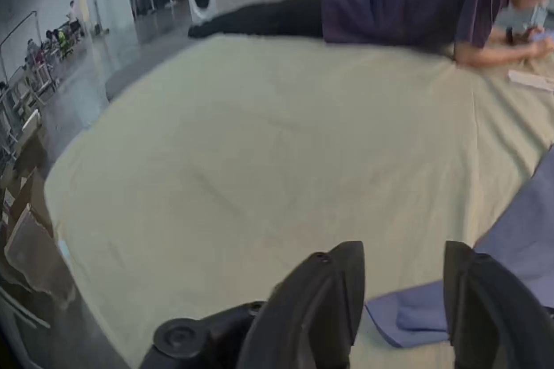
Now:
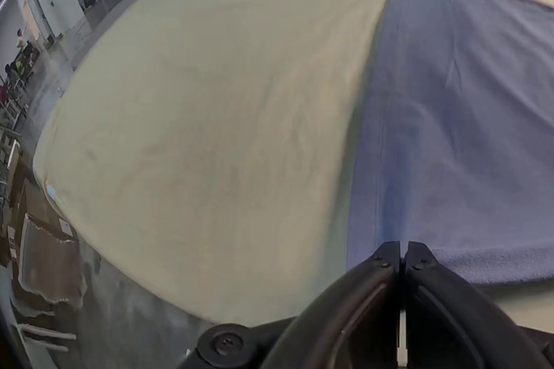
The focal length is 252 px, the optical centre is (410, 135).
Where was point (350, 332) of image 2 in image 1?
on the gripper
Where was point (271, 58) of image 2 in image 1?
[331, 229]
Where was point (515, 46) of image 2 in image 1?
out of view
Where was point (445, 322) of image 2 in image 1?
on the gripper
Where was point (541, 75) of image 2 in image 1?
out of view
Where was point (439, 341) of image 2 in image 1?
on the gripper
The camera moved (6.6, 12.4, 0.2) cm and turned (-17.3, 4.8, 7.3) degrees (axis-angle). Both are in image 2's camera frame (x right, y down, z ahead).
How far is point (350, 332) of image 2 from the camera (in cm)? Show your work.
Match in image 1: it moves with the camera, so can't triangulate
Estimated depth ≈ 5.3 cm
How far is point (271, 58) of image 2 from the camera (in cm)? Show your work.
Match in image 1: (331, 229)
Lens distortion: too large to triangulate
Estimated depth ≈ 25.9 cm
